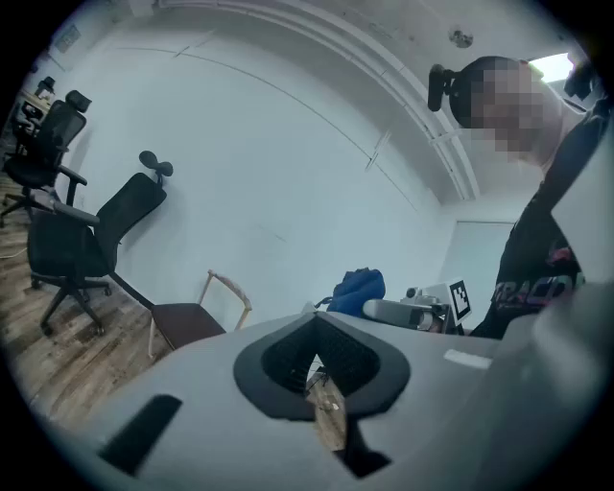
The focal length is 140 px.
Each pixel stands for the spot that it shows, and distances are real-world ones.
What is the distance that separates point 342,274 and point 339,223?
1.427 ft

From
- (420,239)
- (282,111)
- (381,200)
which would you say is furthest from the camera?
(420,239)

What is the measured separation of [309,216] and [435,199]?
1785 mm

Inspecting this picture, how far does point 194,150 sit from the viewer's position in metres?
0.786

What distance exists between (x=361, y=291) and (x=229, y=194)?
41.37 inches

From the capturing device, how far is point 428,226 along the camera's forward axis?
1531 mm

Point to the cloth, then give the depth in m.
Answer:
(357, 287), 0.171 m

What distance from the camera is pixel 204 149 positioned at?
81.0cm

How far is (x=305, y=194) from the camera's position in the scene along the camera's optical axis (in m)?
1.062

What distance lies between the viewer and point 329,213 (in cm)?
113.0

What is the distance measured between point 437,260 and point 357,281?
2333 millimetres

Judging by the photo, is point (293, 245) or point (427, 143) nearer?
point (293, 245)

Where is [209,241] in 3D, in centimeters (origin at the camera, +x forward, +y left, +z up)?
(89.6, 70.5, 1.8)

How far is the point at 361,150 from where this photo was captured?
1160mm

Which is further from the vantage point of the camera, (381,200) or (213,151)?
(381,200)

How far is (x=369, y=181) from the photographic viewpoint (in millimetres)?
1213

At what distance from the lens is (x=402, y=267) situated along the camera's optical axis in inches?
56.39

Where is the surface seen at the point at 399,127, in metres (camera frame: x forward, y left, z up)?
(1.275, -1.060, 1.389)

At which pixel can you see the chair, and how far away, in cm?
(191, 322), 61.0 cm
